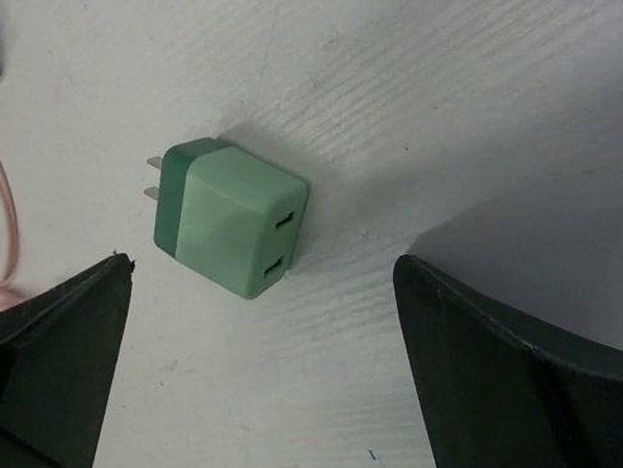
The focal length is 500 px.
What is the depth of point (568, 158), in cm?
12.0
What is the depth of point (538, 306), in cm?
13.3
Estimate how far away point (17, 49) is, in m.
0.243
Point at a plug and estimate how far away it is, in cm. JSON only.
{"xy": [229, 213], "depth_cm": 15.4}
